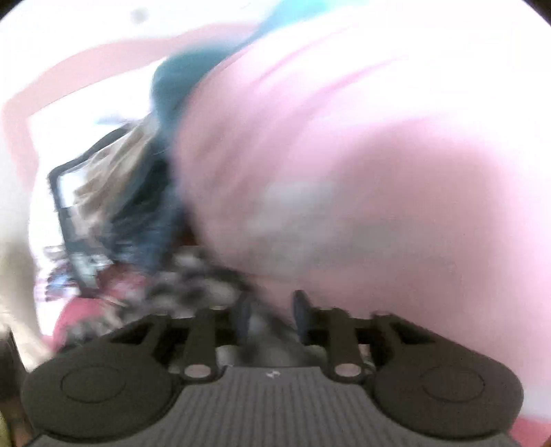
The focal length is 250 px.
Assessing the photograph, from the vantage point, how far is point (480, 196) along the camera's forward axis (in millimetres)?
100

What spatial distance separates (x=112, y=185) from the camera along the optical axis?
322 millimetres

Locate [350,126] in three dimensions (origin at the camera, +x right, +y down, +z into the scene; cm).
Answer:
(4.6, -6.5, 14.0)

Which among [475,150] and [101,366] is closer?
[101,366]

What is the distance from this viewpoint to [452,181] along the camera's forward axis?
0.357 feet

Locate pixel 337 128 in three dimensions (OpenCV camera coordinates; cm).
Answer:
(3.9, -6.5, 14.5)

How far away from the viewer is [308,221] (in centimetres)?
17.2

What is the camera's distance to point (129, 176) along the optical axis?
339mm

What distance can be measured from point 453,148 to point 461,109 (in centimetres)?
2.7

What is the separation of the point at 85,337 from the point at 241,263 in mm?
219

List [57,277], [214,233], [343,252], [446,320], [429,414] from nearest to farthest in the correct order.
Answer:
1. [429,414]
2. [446,320]
3. [343,252]
4. [214,233]
5. [57,277]

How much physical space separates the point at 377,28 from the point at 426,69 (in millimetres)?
59

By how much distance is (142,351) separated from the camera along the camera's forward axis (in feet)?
0.206

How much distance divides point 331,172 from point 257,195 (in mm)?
64

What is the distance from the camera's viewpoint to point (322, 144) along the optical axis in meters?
0.153

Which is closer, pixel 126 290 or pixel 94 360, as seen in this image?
pixel 94 360

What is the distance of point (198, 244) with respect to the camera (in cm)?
35.2

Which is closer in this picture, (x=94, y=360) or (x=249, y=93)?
(x=94, y=360)

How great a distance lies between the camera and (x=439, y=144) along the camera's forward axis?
0.111 meters

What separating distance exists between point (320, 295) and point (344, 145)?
107 mm

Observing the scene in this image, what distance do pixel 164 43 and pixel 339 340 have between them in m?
1.216

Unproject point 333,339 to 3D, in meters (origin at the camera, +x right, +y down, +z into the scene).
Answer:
(0.019, 0.033, 0.076)

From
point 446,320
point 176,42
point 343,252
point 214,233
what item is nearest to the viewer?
point 446,320
